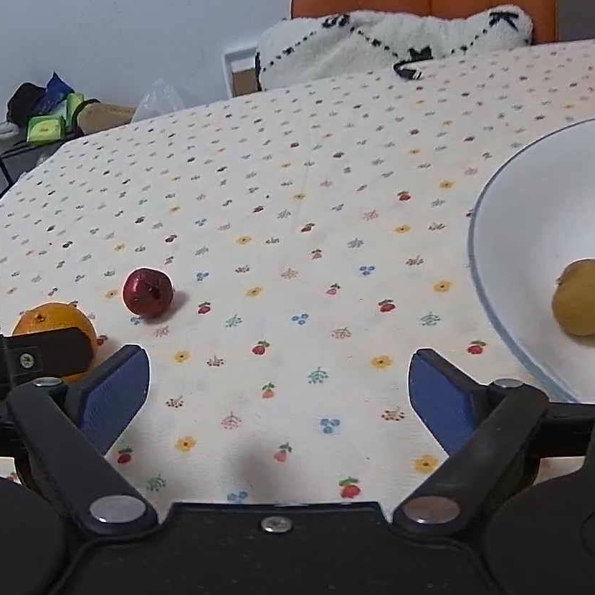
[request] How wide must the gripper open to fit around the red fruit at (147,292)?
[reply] Roughly 1.0 inches
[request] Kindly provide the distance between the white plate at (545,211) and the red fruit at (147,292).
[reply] Roughly 7.3 inches
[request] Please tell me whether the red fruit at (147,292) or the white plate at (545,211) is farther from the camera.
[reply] The red fruit
